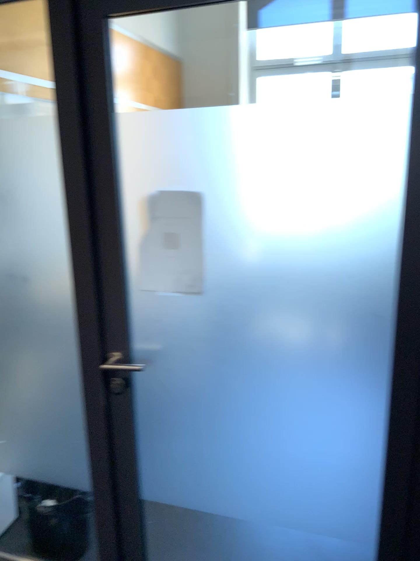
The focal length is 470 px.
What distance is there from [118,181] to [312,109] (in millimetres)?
572

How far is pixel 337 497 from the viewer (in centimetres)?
136

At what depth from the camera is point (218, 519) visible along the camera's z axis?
6.82 ft

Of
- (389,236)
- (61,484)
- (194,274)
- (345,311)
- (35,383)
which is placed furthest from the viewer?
(61,484)

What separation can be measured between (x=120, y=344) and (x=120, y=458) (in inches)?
16.2

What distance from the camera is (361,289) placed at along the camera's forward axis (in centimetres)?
121

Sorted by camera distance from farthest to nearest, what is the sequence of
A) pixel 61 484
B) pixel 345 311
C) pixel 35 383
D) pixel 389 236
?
pixel 61 484 → pixel 35 383 → pixel 345 311 → pixel 389 236

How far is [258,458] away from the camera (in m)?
1.42

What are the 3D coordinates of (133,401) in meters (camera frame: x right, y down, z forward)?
(-0.24, 0.41, 1.51)

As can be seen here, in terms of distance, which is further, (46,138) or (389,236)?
(46,138)

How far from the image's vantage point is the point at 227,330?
4.45 ft

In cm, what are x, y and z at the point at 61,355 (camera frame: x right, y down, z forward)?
(-49, 27, 155)

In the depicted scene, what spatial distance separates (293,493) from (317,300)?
61cm

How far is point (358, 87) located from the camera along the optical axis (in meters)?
1.10

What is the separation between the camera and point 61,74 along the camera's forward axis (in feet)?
4.23

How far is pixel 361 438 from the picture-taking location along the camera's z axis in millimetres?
1299

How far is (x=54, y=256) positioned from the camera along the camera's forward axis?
1.47 metres

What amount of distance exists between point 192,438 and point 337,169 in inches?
36.0

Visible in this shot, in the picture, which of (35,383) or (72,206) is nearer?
(72,206)

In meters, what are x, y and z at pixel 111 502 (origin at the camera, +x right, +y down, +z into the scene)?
(-0.34, 0.79, 1.63)

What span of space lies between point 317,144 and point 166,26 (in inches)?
156

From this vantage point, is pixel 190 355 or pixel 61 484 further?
pixel 61 484

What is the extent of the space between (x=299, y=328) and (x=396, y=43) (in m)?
0.72
